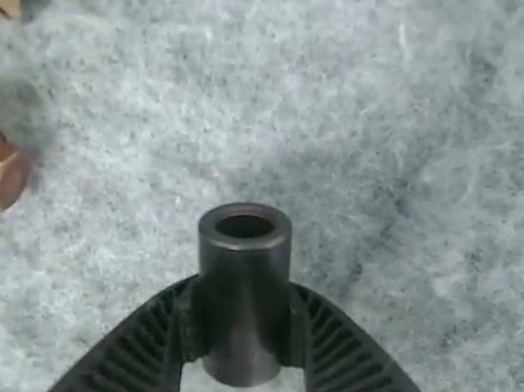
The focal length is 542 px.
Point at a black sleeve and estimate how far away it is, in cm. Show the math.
Location: (245, 335)
Endpoints: (238, 203), (245, 386)
Span in the image = sqrt((245 - 238)**2 + (386 - 203)**2) = 183 px
True span ~ 4.1 cm
Distance from the camera = focal length * true span / span in the image = 542 * 4.1 / 183 = 12.1 cm
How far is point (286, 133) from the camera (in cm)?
13.5
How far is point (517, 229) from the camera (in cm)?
14.0
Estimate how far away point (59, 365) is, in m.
0.137
